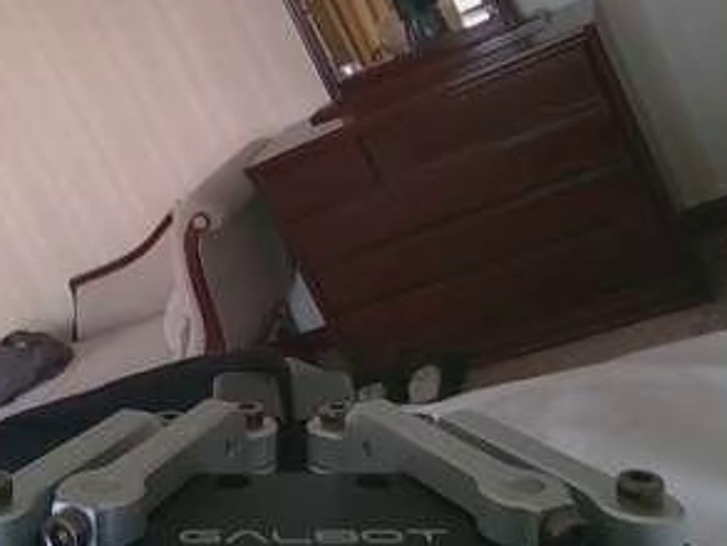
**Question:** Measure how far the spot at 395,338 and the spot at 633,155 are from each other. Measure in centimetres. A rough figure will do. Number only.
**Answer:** 94

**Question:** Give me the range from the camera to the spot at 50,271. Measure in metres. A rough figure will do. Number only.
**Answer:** 4.01

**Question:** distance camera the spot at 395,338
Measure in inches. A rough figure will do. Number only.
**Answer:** 127

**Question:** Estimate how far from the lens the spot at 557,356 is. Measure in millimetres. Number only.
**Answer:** 3043

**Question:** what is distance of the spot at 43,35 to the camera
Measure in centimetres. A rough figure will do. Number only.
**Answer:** 357

